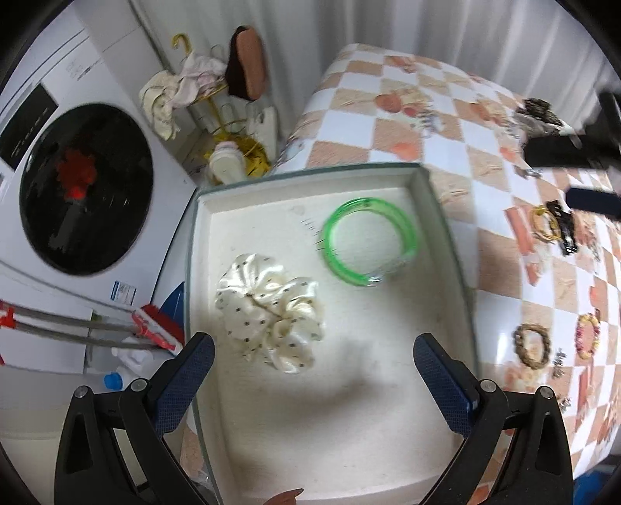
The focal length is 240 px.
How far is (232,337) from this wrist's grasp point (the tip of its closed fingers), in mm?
60

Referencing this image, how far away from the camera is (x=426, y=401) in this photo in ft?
0.510

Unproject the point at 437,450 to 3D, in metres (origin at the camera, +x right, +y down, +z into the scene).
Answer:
(0.106, 0.158, 0.138)

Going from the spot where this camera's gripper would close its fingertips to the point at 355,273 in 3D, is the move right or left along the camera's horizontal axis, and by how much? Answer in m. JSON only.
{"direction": "right", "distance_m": 0.033}

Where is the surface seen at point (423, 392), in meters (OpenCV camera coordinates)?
(0.089, 0.102, 0.158)

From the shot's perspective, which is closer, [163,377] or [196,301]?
[163,377]

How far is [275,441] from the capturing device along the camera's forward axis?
0.155 metres

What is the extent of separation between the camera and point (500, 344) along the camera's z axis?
0.543ft

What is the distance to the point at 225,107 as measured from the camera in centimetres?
83.0

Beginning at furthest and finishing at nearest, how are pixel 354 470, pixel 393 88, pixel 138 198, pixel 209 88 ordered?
pixel 138 198
pixel 209 88
pixel 393 88
pixel 354 470

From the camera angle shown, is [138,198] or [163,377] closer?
[163,377]

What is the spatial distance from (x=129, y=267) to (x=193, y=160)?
67.0 centimetres

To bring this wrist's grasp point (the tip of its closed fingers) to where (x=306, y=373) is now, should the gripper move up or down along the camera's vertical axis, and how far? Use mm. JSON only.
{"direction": "down", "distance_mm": 48}

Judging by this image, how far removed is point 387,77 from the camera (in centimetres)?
30.0

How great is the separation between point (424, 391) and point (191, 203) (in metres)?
1.066

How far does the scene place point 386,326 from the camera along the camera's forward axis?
0.179 m

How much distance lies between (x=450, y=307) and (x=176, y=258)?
0.958 meters

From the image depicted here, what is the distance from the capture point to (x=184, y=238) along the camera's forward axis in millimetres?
885

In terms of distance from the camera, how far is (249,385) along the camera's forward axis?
17.1 cm

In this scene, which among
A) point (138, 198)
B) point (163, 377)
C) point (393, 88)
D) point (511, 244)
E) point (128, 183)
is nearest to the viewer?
point (163, 377)

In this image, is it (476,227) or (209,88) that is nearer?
(476,227)

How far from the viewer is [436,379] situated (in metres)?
0.078

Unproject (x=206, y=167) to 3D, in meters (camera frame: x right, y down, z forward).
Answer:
(-0.514, -0.470, 1.004)

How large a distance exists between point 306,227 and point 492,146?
0.977 ft

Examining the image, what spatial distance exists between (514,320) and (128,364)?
89.6cm

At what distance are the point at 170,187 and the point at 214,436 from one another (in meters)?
0.893

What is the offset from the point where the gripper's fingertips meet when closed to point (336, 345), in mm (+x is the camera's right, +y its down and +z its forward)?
(18, 27, 46)
